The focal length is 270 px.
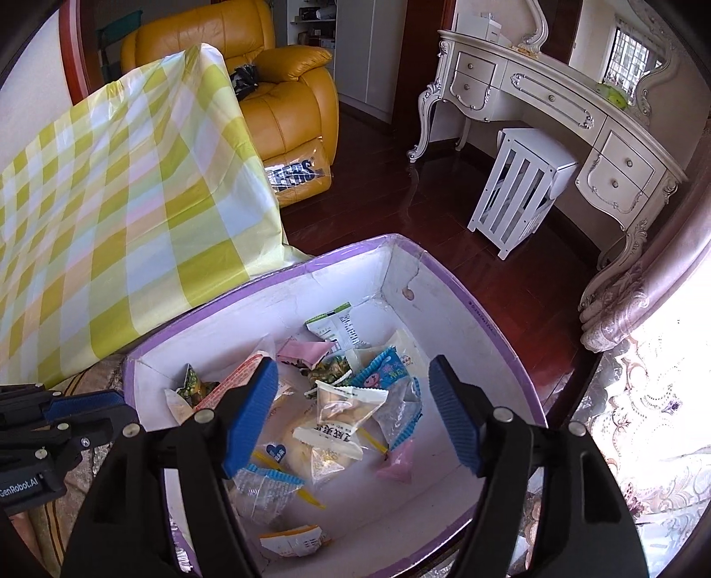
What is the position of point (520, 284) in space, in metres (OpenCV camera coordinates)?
(0.678, -0.035, 0.975)

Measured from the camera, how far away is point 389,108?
5.107 ft

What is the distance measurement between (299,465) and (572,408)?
93.3 centimetres

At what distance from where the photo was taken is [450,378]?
9.4 cm

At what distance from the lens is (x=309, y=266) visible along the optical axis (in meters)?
0.24

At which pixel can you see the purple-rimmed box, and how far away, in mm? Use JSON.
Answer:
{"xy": [489, 325], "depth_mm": 219}

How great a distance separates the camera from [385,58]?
1295mm

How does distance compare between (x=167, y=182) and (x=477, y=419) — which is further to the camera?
(x=167, y=182)

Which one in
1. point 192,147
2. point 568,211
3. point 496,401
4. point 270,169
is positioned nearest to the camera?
point 496,401

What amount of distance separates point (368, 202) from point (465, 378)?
40.40 inches

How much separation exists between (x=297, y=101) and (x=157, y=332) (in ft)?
3.16

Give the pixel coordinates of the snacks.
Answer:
[338, 414]

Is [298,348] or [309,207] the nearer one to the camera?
[298,348]

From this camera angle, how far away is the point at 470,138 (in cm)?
143.7

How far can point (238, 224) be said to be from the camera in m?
0.23

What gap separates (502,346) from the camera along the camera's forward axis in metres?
0.21

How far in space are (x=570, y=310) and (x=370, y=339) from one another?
43.08 inches

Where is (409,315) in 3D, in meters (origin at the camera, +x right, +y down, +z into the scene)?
(0.067, 0.027, 0.328)

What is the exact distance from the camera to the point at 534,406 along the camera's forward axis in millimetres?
181
